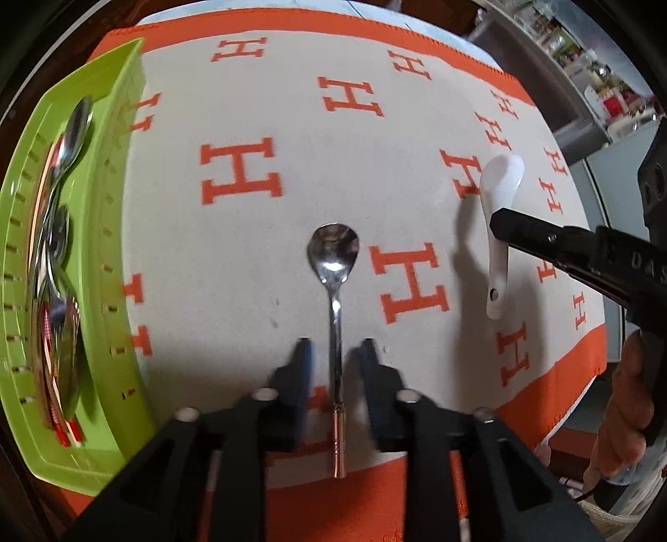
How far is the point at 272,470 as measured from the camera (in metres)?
0.12

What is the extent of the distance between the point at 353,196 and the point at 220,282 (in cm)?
9.3

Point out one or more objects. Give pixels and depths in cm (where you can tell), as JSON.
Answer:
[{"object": "steel spoon", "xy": [335, 266], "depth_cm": 14.0}, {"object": "green tray", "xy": [103, 258]}, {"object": "cream cloth", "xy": [333, 175], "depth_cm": 15.1}]

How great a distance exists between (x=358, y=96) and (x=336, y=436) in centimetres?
24.1

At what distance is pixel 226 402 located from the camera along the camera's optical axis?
11.8cm

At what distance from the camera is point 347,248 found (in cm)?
14.2

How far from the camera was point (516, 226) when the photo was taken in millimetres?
125

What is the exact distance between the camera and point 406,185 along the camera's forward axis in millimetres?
164

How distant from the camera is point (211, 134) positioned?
13.6 centimetres

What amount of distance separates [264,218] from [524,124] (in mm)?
402

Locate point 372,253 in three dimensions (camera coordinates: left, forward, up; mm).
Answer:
(-23, 149, 17)

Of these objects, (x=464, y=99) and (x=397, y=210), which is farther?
(x=464, y=99)

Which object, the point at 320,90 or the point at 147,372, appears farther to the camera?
the point at 320,90

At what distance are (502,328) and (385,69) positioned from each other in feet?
0.85

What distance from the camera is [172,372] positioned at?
0.369 feet

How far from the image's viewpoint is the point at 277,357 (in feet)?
0.42

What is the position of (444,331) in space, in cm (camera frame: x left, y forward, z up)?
(-7.3, 15.4, -3.2)

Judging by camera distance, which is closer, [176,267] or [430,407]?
[430,407]
